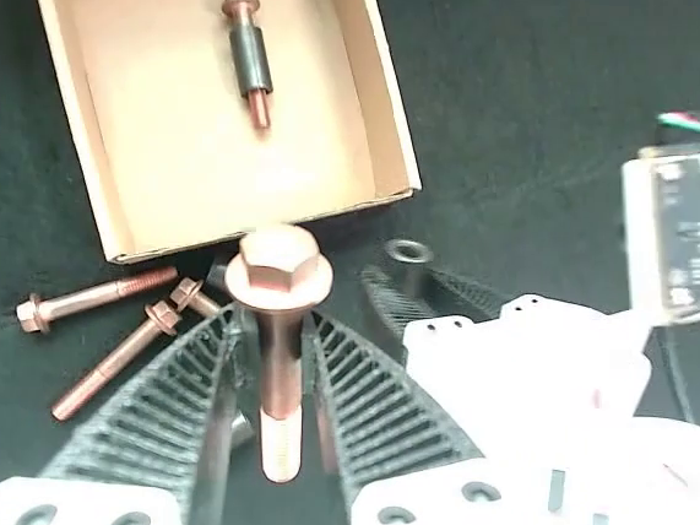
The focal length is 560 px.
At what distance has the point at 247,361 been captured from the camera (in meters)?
0.122

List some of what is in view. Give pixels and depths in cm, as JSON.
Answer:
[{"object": "cardboard box", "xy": [381, 103], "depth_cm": 26.3}, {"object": "bolt", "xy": [277, 279], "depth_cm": 11.1}]

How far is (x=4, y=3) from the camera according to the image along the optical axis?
26.6cm

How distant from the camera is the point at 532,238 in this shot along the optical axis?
32.9cm

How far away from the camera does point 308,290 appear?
0.373 ft

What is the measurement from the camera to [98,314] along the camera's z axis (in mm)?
269

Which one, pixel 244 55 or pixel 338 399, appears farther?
pixel 244 55

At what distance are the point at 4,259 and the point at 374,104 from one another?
193 mm

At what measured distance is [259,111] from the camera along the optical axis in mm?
273

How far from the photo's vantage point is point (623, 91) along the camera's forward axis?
1.136ft

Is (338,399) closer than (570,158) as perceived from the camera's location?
Yes

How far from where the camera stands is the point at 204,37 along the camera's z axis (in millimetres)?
272

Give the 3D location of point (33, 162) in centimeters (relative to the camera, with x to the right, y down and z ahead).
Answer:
(-15.5, -4.9, 26.6)

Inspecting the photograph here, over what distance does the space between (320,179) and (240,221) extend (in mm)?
47

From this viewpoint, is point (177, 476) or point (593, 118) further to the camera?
point (593, 118)

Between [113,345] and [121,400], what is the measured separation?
195 mm

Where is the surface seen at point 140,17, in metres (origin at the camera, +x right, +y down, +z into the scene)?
(-0.102, -0.119, 0.263)

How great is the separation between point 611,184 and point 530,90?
0.248 ft
